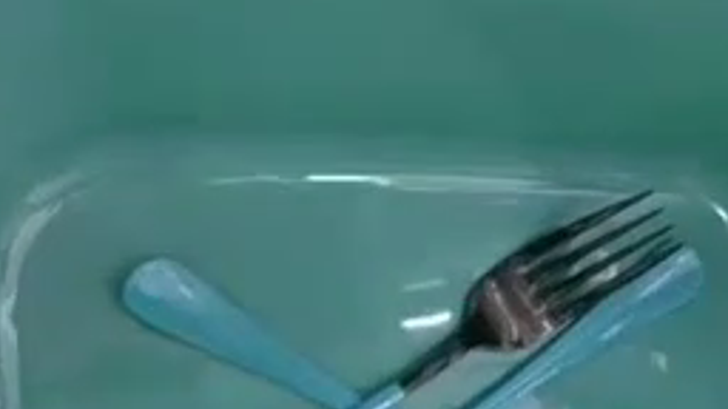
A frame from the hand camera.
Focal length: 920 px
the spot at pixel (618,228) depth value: 28cm
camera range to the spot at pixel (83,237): 25cm
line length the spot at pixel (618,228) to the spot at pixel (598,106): 5cm
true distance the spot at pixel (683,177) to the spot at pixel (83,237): 18cm
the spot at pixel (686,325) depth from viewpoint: 29cm
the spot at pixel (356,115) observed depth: 25cm
